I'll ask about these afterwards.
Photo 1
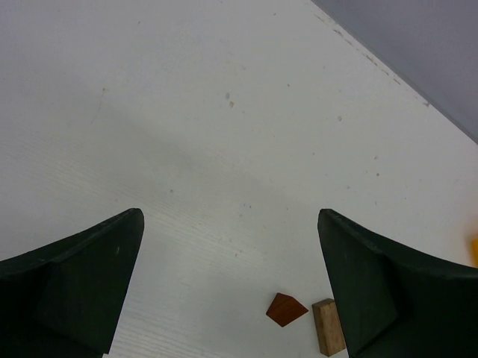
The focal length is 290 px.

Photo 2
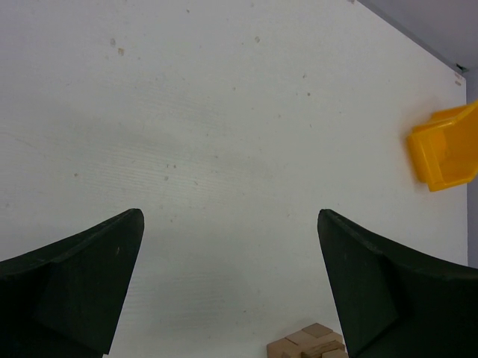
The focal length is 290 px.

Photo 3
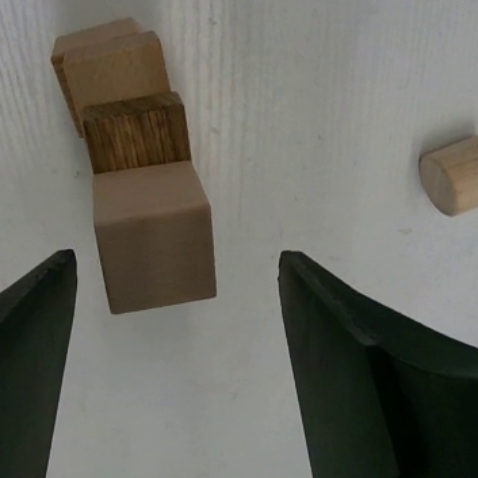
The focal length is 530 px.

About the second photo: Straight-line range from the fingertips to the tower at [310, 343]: 11.4 in.
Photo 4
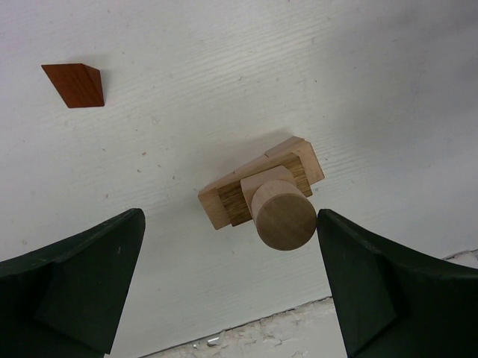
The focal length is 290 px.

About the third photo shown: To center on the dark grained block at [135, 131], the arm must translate left.
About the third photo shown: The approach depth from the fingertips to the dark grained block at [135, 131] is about 1.1 in.
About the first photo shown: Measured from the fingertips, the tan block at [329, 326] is 11.4 in away.
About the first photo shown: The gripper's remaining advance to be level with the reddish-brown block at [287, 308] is 1.3 in.
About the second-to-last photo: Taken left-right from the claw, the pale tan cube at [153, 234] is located 0.3 in to the left.
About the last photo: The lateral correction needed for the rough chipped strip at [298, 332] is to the right.
